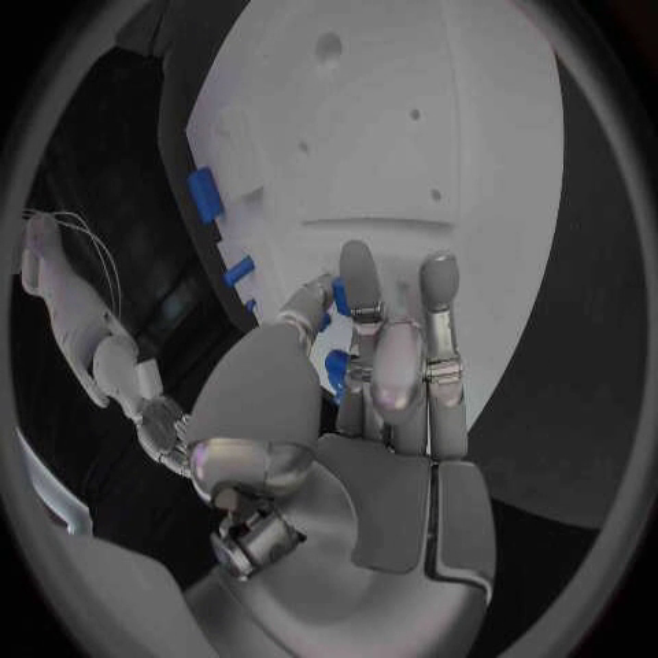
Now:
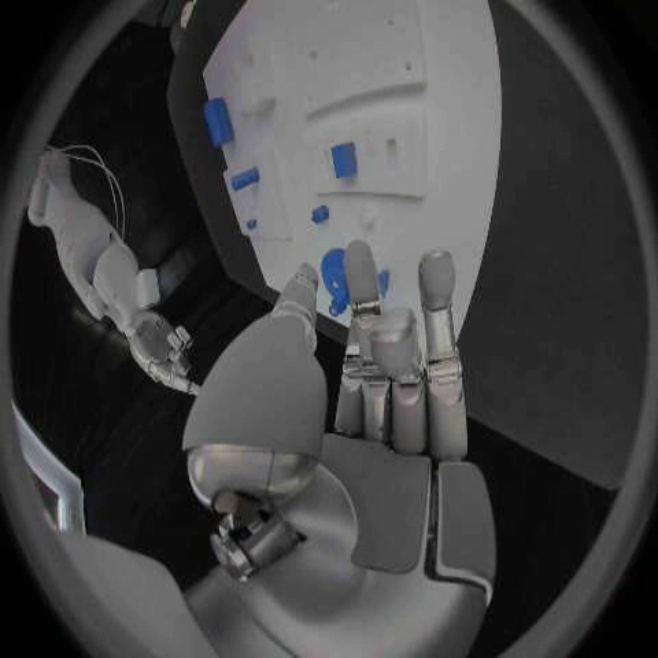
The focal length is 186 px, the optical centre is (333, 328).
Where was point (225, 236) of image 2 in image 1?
[226, 291]
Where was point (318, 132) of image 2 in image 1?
[316, 243]
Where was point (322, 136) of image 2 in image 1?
[321, 249]
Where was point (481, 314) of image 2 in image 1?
[485, 429]
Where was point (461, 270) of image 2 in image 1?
[468, 399]
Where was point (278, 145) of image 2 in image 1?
[272, 238]
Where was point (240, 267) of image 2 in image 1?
[243, 322]
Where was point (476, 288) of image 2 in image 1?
[482, 412]
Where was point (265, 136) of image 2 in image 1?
[256, 222]
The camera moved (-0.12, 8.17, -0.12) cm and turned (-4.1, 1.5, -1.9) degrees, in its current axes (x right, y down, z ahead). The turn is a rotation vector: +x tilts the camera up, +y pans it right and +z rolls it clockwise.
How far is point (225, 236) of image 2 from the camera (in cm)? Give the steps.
Match in image 1: (226, 291)
Lens distortion: too large to triangulate
Estimated depth ≈ 44.7 cm
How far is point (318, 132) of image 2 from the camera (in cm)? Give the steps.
Match in image 1: (316, 243)
Lens distortion: too large to triangulate
Estimated depth ≈ 13.6 cm
